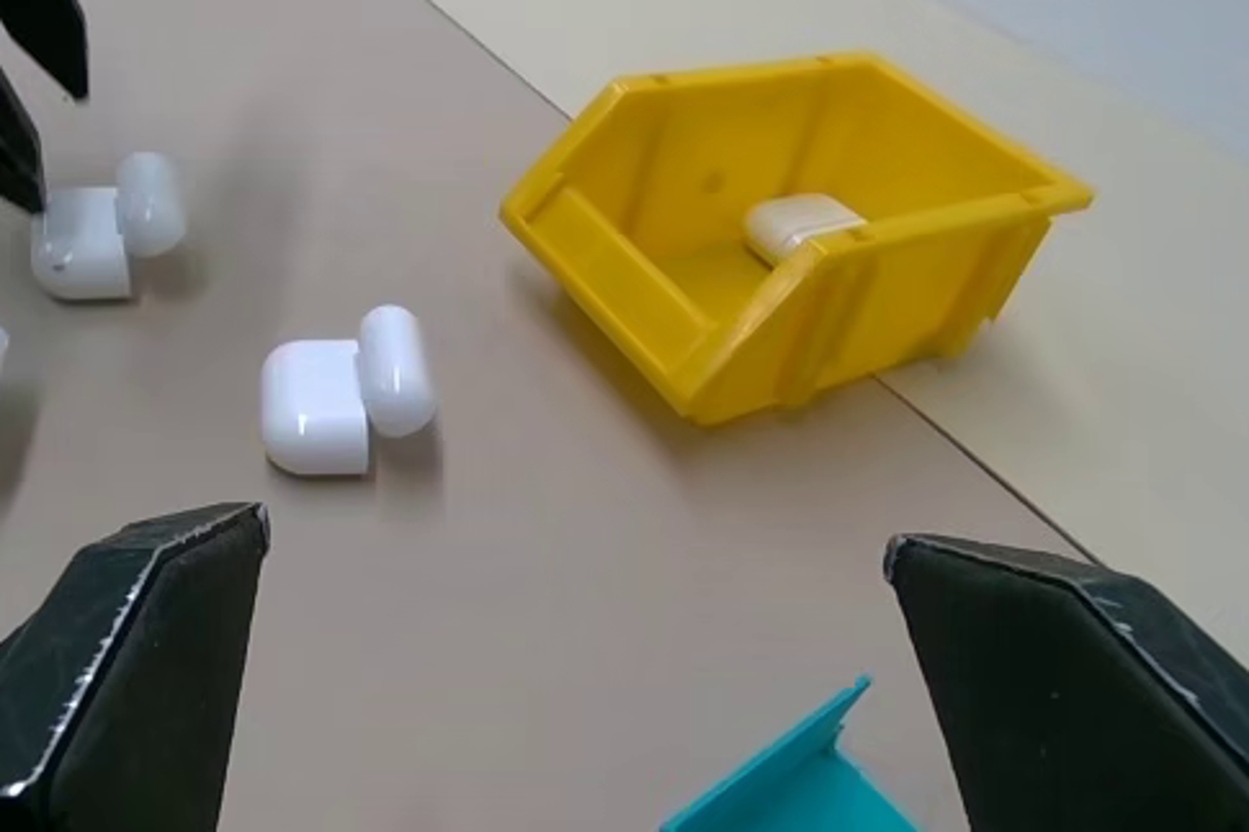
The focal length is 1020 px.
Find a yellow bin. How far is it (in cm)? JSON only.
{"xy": [727, 325], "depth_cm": 29.8}
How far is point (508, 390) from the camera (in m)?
0.331
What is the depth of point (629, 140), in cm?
35.9
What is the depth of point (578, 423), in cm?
32.5
